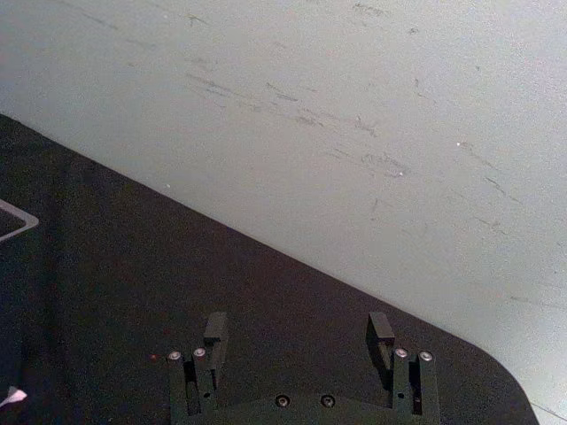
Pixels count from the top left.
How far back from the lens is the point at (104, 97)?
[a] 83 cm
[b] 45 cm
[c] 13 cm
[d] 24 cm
[b]
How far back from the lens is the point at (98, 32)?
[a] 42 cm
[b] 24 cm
[a]
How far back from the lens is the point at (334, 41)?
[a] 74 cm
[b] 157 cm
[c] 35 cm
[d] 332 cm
[c]
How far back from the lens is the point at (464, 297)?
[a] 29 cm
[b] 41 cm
[b]
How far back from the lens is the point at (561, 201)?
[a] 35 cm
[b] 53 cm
[a]
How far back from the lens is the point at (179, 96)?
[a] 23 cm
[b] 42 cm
[b]
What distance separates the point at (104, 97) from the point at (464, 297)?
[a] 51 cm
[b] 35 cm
[a]
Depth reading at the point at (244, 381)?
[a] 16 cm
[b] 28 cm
[b]
